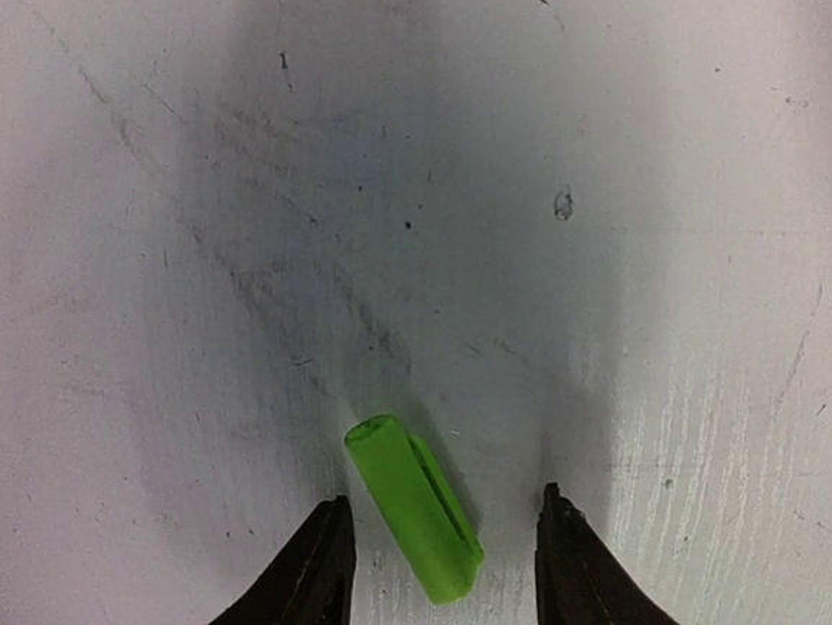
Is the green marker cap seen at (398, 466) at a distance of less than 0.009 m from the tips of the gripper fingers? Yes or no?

no

